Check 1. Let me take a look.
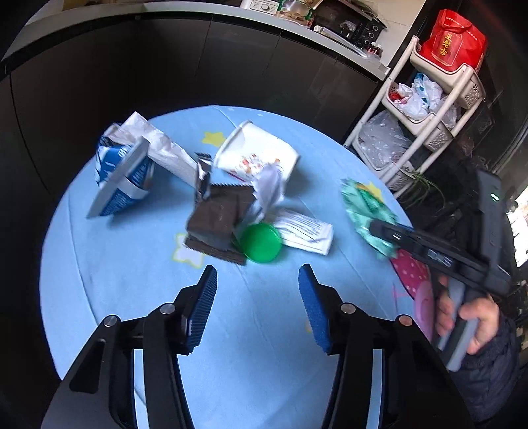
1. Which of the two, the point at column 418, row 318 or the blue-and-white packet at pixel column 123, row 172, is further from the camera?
point at column 418, row 318
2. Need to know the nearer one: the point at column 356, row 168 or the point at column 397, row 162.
point at column 356, row 168
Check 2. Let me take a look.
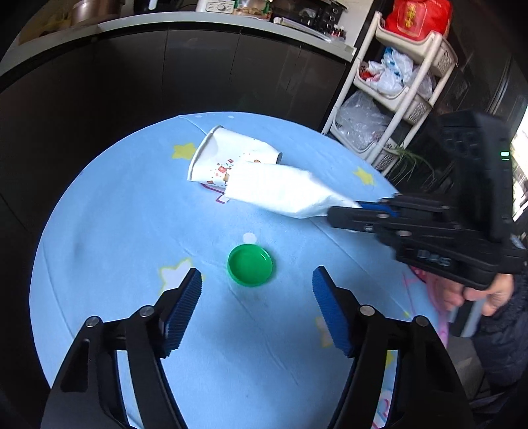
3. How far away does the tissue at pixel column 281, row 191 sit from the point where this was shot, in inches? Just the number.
6.2
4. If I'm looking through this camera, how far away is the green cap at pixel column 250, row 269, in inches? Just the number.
6.6
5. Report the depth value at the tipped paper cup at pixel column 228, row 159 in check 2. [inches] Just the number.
7.5
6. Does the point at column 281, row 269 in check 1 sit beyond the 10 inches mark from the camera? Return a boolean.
False
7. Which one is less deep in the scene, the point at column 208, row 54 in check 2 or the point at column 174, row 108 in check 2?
point at column 208, row 54 in check 2
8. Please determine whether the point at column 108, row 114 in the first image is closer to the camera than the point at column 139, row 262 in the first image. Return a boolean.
False
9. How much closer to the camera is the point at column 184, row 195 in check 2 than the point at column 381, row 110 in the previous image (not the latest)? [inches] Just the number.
21.7
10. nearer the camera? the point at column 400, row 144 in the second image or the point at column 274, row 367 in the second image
point at column 274, row 367 in the second image
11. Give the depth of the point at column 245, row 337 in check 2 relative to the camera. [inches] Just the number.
5.2
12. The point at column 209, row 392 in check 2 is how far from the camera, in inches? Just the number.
3.9
